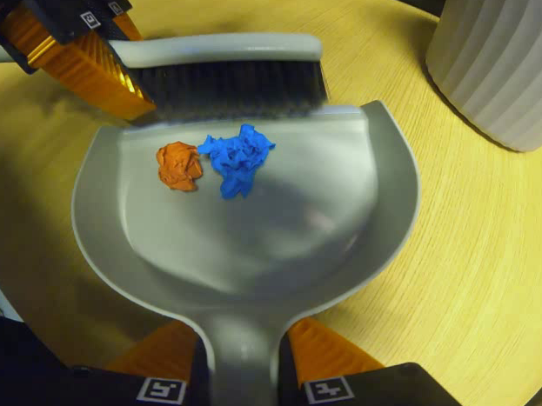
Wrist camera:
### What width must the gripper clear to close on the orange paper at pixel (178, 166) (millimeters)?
approximately 27 mm

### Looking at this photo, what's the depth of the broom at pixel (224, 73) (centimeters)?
approximately 15.4 cm

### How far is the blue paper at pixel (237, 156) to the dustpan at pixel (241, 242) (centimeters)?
approximately 5.8 cm

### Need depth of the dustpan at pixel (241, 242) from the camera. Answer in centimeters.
approximately 15.0 cm

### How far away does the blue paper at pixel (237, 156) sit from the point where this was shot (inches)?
approximately 6.5 in

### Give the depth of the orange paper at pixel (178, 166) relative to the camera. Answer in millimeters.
approximately 166 mm

